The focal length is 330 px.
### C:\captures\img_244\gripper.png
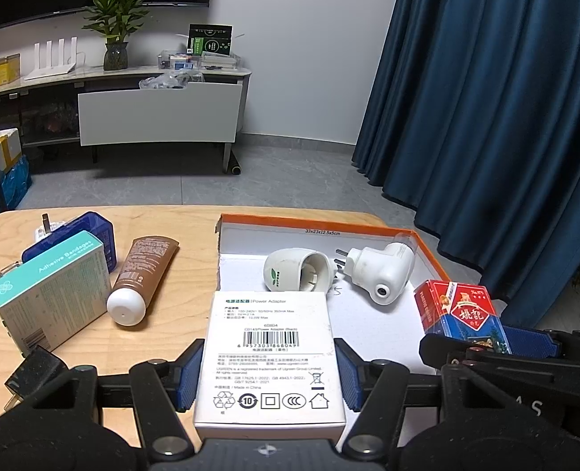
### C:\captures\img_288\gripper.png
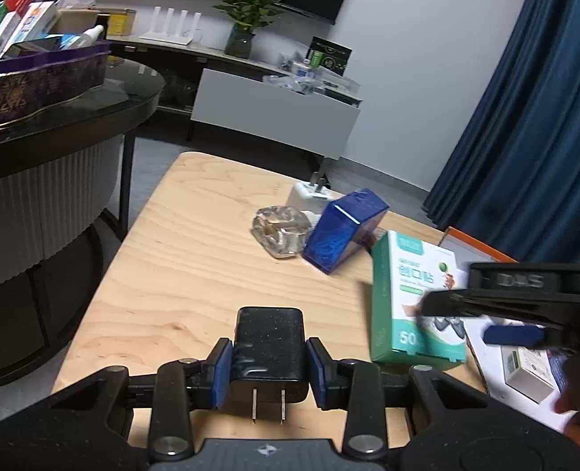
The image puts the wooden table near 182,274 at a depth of 9.0in.
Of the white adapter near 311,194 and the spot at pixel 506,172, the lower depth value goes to the white adapter near 311,194.
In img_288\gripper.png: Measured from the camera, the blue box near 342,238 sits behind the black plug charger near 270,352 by 5.2in.
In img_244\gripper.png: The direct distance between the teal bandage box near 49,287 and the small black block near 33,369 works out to 2.5in.
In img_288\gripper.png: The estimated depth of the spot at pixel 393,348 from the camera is 7.7in.
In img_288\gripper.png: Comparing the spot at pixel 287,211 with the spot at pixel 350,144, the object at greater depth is the spot at pixel 350,144.
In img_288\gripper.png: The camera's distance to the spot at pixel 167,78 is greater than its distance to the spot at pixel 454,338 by 39.4in.
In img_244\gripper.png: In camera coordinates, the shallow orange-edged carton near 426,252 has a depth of 14.1in.
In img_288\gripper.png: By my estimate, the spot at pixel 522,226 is 48.1in from the camera.
